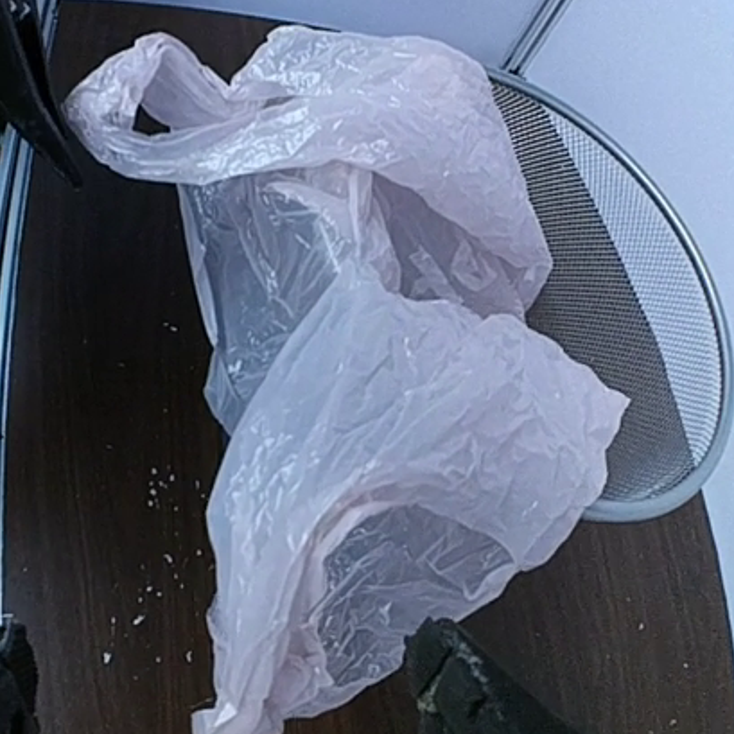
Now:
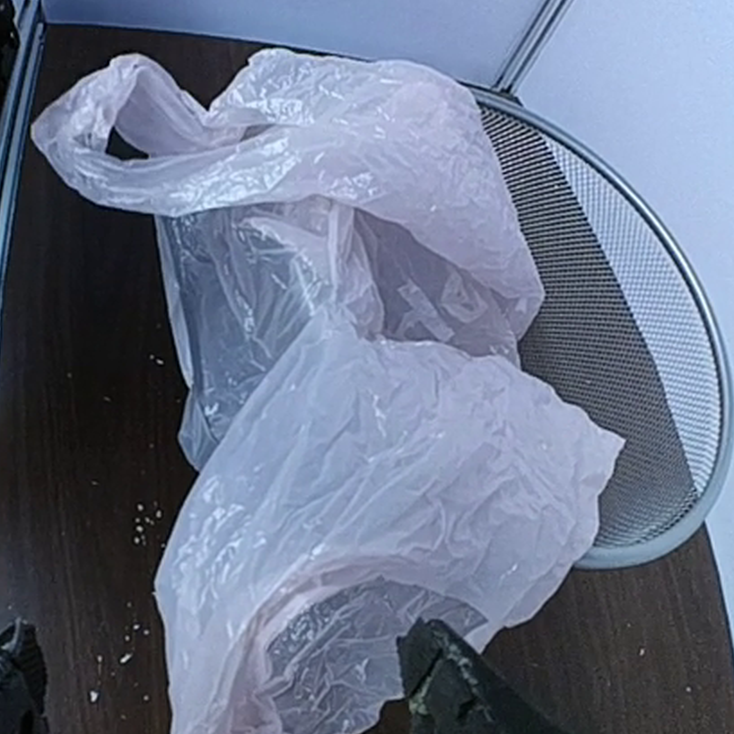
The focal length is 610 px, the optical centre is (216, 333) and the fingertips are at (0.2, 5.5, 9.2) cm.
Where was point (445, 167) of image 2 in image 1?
[458, 135]
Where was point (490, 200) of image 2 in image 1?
[500, 168]
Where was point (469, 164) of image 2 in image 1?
[479, 133]
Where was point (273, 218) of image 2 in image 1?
[296, 182]
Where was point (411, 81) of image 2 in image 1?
[424, 55]
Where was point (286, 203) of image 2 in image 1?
[307, 168]
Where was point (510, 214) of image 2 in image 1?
[519, 183]
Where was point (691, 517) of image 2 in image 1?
[689, 483]
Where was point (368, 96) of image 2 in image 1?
[383, 68]
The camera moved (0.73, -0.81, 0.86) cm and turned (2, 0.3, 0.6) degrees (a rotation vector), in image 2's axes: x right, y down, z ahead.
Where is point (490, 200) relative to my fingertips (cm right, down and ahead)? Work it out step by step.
Match in image 1: (500, 168)
Lens distortion: too large to triangulate
Depth by eye ≈ 23.8 cm
Right of the camera ≈ 11.7 cm
Down from the camera ≈ -5.7 cm
Offset = (right, down, depth) − fingertips = (11.7, -5.7, 23.8) − (0.2, 5.5, 9.2) = (11.5, -11.2, 14.6) cm
If I closed now, would that point be between the fingertips? no
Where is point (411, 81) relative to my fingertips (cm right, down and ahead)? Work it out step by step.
Match in image 1: (424, 55)
Lens distortion: too large to triangulate
Depth by eye ≈ 23.1 cm
Right of the camera ≈ 8.2 cm
Down from the camera ≈ -10.5 cm
Offset = (right, down, depth) − fingertips = (8.2, -10.5, 23.1) − (0.2, 5.5, 9.2) = (8.0, -16.0, 13.9) cm
If I closed now, would that point be between the fingertips? no
